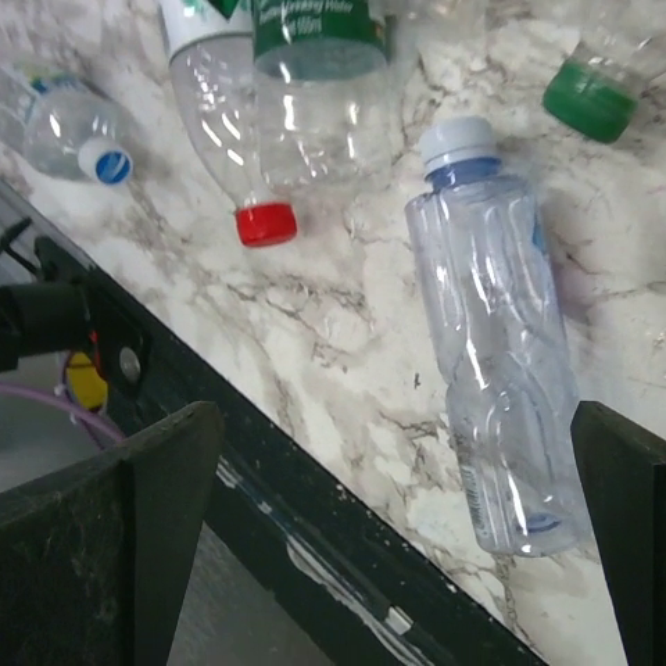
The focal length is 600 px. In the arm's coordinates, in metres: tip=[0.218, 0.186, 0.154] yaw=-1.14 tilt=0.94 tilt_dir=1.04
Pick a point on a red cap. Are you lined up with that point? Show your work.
Red cap: pixel (267, 222)
Going straight down, the gripper lands at: (603, 338)
Offset right in the image ≈ -0.170 m
Offset up in the image ≈ 0.053 m
Image right, in the arm's axes = (cos(yaw), sin(yaw)) = (cos(-1.14), sin(-1.14)) = (0.418, -0.909)
Image up, in the arm's axes = (-sin(yaw), cos(yaw)) = (0.909, 0.418)
Move = offset right × image right + offset up × image up = -0.170 × (0.418, -0.909) + 0.053 × (0.909, 0.418) = (-0.023, 0.177) m
New position = tip + move = (0.218, 0.186) + (-0.023, 0.177) = (0.195, 0.363) m
Length of the move = √((-0.023)² + 0.177²) = 0.178 m
Lined up (within 0.02 m)? 0.178 ≥ 0.02, so no
